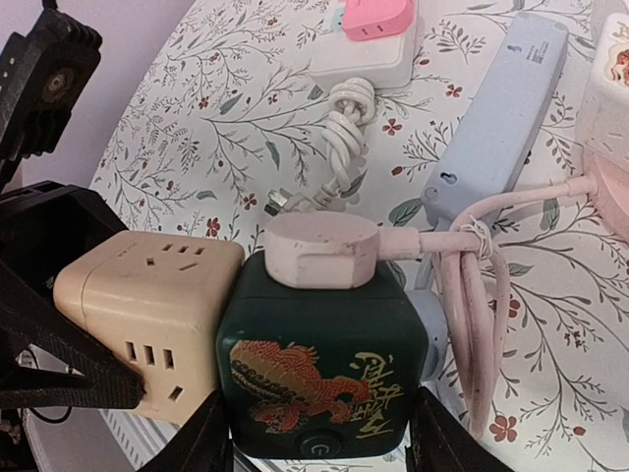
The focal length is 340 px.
If the dark green socket cube at (319, 366) slid steadily leftward across the picture while the beige cube adapter stayed put, would their side-to-side gap shrink at first?
=> yes
To touch the beige cube adapter and then the dark green socket cube at (319, 366), should the gripper travel to the left or right?
=> right
If you convert top-origin pixel y to y-up coordinates using y' = height - y, which has the smaller y', the beige cube adapter or the dark green socket cube at (319, 366)?
=> the dark green socket cube
